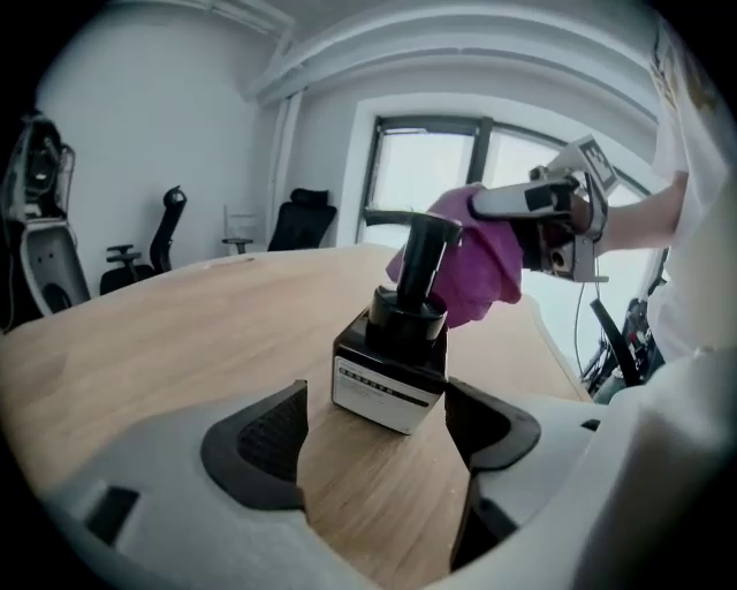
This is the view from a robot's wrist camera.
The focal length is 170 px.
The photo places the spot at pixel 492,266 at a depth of 151 millimetres.
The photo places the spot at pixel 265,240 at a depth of 1669 millimetres.
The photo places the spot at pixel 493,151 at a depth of 870 millimetres.
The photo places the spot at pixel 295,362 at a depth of 148 millimetres.
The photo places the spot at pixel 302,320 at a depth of 206 millimetres.
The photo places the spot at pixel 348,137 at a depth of 1060 millimetres.
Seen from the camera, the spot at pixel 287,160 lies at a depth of 1256 millimetres.
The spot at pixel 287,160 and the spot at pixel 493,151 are 1690 millimetres apart.
